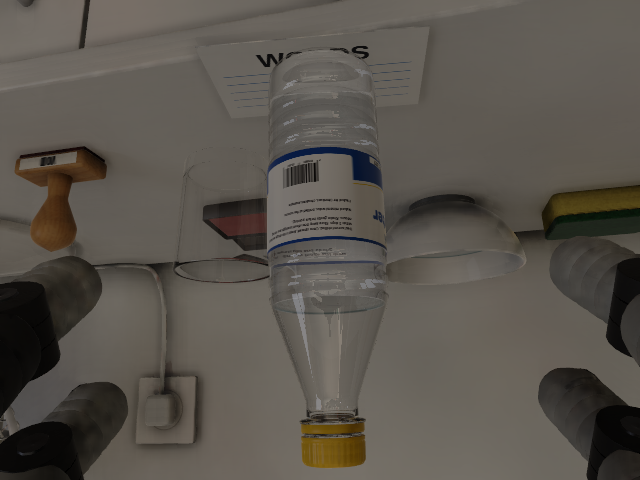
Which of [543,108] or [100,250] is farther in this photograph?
[100,250]

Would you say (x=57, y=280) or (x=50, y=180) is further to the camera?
(x=50, y=180)

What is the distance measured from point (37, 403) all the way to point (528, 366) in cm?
66.6

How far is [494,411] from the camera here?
601 mm

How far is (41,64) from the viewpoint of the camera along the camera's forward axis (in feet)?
1.042

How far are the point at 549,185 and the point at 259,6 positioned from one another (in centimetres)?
32.9

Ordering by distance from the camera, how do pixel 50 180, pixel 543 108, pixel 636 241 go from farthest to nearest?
pixel 636 241, pixel 50 180, pixel 543 108

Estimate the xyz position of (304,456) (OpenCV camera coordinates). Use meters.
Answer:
(-0.007, 0.103, 0.245)

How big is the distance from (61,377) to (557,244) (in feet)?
2.291

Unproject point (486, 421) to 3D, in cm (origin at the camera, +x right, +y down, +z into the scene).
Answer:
(19.4, 21.2, 60.0)

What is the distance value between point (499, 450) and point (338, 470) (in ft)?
0.622

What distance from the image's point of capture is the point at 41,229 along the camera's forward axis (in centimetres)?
37.5

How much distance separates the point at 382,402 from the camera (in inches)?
24.84

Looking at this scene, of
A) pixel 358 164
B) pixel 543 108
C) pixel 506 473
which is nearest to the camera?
pixel 358 164

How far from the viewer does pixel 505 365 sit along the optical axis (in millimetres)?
612

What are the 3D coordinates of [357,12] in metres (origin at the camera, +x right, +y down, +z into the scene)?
(0.020, -0.123, 0.277)

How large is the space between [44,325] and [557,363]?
61.1 cm

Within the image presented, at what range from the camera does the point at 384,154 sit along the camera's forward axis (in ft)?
1.377

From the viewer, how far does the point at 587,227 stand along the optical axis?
520 mm

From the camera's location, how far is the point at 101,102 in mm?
335

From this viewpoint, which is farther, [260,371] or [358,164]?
[260,371]

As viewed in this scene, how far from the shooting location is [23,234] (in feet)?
1.801

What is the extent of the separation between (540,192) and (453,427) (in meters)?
0.291
